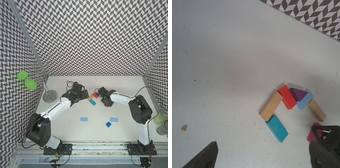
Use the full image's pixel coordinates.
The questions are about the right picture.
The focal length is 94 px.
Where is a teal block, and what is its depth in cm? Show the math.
Location: (277, 128)
Edges: (270, 118), (284, 138)
Apparent size = sqrt((284 - 270)**2 + (138 - 118)**2) = 24 px
Real size ~ 6.1 cm
Depth = focal length * real size / apparent size = 94 * 6.1 / 24 = 23.9 cm
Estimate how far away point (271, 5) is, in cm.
34.1
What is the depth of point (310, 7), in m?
0.341
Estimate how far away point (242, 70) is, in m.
0.250
